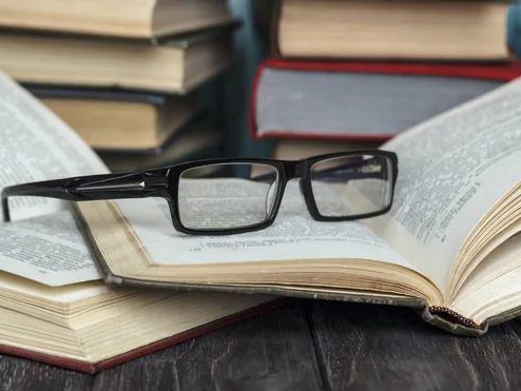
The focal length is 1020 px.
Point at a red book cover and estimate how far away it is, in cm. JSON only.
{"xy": [380, 67], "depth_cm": 67.2}
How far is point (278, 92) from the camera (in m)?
0.67
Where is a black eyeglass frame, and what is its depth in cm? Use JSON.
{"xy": [172, 184], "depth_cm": 52.3}
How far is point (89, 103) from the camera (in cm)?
67.7
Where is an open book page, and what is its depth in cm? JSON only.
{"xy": [256, 242], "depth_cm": 51.2}
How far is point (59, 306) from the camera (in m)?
0.47
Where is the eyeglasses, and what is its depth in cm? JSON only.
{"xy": [242, 191], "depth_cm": 59.8}
